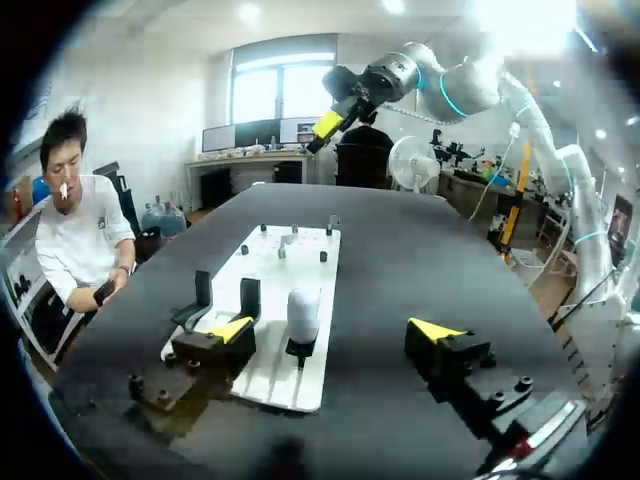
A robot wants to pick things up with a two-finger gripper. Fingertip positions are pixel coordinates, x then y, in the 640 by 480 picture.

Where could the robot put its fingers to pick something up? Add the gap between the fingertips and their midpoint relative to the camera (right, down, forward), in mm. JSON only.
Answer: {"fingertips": [[282, 345], [322, 305]], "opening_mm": 52, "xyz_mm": [-20, 64, 160]}

